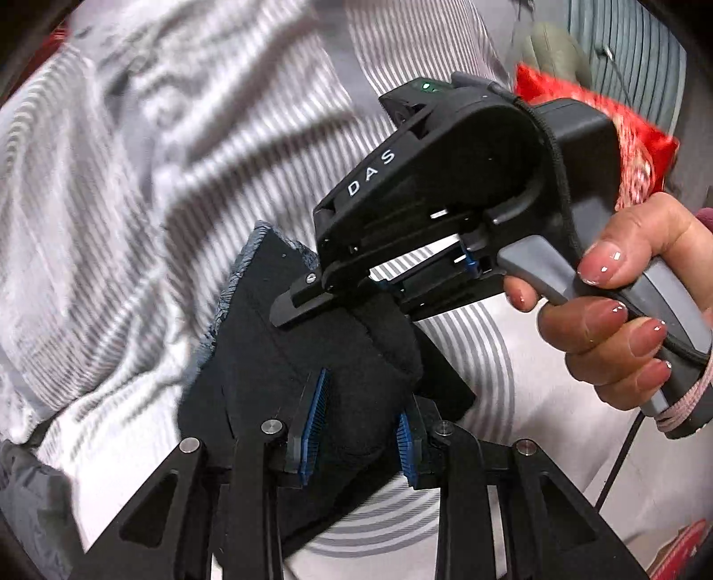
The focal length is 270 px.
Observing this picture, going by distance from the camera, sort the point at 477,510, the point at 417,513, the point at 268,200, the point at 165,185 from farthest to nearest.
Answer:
1. the point at 268,200
2. the point at 165,185
3. the point at 417,513
4. the point at 477,510

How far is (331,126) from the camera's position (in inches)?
12.19

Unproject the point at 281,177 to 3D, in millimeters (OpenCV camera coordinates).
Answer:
(-95, -158, 313)

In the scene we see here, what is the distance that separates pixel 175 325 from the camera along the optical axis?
1.034 feet

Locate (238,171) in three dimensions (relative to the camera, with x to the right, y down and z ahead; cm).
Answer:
(-14.3, -15.8, 28.2)

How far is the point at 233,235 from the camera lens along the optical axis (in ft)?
1.03

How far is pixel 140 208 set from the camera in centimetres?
25.2

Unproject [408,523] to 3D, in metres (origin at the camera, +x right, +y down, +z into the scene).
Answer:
(0.046, 0.195, 0.184)

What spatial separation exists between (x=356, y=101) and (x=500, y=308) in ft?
1.12

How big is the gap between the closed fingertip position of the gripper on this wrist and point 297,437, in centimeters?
6.0

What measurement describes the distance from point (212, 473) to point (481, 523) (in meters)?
0.07

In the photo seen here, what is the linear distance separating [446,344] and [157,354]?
39.8cm

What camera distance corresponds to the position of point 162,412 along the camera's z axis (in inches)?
11.31

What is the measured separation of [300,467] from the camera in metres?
0.06

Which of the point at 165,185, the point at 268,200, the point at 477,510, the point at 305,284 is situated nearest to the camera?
the point at 477,510

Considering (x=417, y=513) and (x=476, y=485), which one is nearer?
(x=476, y=485)

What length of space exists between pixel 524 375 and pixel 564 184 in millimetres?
258

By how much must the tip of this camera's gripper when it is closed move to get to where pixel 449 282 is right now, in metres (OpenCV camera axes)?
(0.047, -0.045, 0.006)

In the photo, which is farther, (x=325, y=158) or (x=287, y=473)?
(x=325, y=158)

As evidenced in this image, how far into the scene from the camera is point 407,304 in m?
0.15

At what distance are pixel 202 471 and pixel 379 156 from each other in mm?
112

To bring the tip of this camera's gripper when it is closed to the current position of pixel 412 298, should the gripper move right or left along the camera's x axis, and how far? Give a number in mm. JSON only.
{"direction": "right", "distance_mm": 30}

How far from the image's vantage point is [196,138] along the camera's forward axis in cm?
23.1

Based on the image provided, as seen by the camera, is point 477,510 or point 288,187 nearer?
point 477,510

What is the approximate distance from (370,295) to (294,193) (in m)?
0.25

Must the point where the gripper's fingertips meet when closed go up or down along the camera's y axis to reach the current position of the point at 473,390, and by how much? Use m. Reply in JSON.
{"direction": "down", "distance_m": 0.055}

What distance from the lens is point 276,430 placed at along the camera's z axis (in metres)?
0.07
